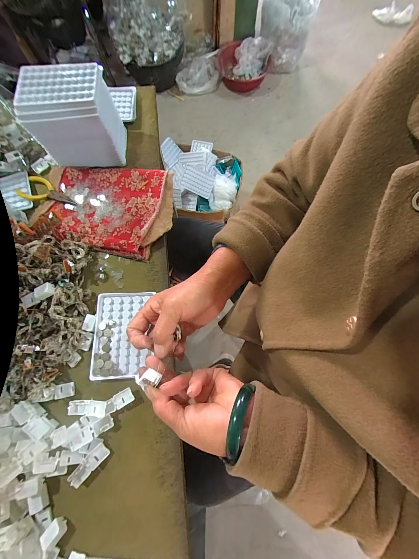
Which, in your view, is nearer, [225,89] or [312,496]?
[312,496]

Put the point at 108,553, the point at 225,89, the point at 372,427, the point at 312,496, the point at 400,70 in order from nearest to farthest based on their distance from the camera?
1. the point at 400,70
2. the point at 372,427
3. the point at 312,496
4. the point at 108,553
5. the point at 225,89

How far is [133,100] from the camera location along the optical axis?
0.464 metres

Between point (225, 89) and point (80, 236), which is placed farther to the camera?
point (225, 89)

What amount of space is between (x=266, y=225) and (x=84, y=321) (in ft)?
1.006

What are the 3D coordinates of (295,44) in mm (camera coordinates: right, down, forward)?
(529, -1437, 1358)

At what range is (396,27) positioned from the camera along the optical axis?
59.16 inches

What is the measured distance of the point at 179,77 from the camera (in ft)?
4.464

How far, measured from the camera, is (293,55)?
1.390 meters

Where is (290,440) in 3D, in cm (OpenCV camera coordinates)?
(7.3, 14.5, 19.9)

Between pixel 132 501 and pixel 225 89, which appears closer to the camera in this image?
pixel 132 501

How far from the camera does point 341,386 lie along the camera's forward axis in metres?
0.187

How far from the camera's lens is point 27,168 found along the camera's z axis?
426 millimetres

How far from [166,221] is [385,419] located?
0.370m

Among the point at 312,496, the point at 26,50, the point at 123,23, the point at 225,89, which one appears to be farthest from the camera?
the point at 225,89

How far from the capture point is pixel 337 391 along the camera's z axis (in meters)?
0.187

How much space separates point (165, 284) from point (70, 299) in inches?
5.77

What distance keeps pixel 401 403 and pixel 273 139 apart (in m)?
1.538

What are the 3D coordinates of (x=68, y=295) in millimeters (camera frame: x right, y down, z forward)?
(-223, 25, 349)

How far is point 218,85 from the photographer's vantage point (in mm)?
1443

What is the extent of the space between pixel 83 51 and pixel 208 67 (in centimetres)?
81.1

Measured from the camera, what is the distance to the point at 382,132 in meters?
0.153

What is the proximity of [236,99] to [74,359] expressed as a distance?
1.709 meters
